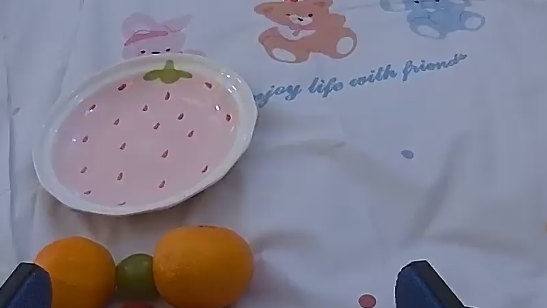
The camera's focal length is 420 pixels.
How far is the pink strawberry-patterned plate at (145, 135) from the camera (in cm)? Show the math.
Real size ≈ 20.0 cm
Edge pixels: (43, 185), (246, 84)
Apparent size = sqrt((246 - 43)^2 + (185 - 84)^2) = 227 px
Distance = focal length * real size / apparent size = 420 * 20.0 / 227 = 37.0 cm
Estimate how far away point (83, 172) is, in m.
0.360
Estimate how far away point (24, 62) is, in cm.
47.5
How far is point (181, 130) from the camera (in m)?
0.382
